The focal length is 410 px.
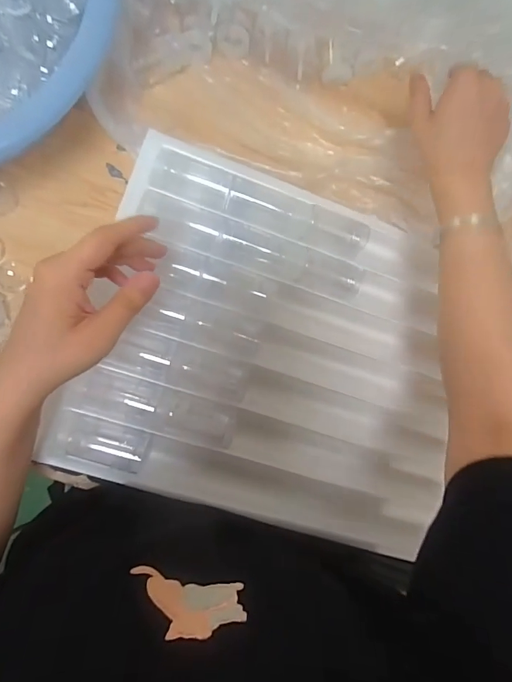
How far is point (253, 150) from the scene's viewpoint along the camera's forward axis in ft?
1.41

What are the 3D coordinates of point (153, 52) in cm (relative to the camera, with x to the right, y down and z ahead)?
(-10.4, -29.2, 40.7)

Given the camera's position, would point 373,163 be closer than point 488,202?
No

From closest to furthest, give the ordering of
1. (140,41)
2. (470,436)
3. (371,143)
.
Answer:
(470,436) → (140,41) → (371,143)

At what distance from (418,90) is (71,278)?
36.1 centimetres

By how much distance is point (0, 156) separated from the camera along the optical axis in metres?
0.32

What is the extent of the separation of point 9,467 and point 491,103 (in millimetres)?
472

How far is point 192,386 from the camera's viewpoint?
386mm

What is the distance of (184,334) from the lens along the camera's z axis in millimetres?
389

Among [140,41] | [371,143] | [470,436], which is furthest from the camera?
[371,143]

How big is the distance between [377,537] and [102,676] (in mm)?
351

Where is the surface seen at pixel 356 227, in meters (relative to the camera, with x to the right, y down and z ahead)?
(0.104, -0.118, 0.416)

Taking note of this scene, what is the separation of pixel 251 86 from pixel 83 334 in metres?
0.35

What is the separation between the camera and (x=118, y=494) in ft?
1.75

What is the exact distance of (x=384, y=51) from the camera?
1.405 ft

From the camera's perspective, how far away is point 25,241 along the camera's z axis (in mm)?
397

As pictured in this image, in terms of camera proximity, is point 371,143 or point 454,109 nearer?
point 454,109

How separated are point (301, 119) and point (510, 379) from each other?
0.34 metres

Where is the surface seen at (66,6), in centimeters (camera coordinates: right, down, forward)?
(-15.2, -26.9, 32.4)

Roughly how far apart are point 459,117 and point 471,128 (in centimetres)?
1.4

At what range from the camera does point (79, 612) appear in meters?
0.48

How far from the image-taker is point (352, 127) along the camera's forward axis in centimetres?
45.2

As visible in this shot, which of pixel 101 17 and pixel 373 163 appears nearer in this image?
pixel 101 17
